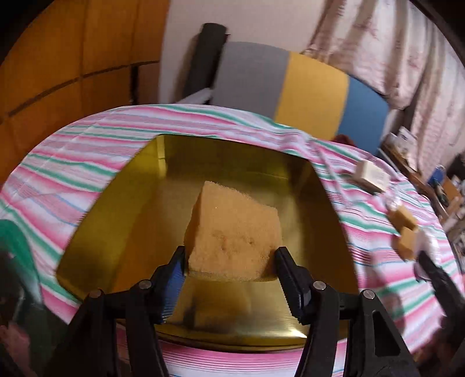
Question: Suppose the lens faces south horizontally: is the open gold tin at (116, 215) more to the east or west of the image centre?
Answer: east

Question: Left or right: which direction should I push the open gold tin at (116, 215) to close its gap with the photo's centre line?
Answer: right

